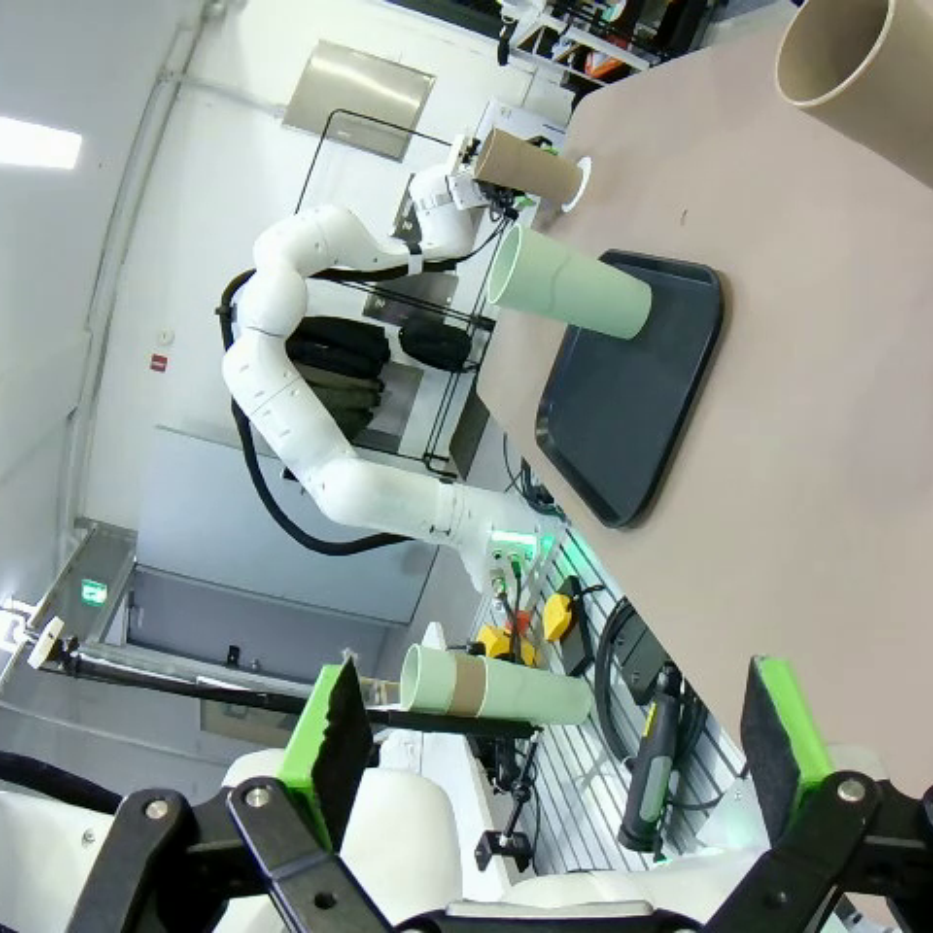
**Question:** Planning a pinch grasp on the green cup: how wide is it? Reply in plain English.
**Answer:** About 7.0 centimetres, judging by the image.

**Question:** What depth would a depth sensor at the camera report for the green cup? Reply in plain English.
**Answer:** The green cup sits about 66.5 centimetres away.

**Question:** Okay, and how long is the green cup? Reply in plain English.
**Answer:** It's about 17.5 centimetres long.

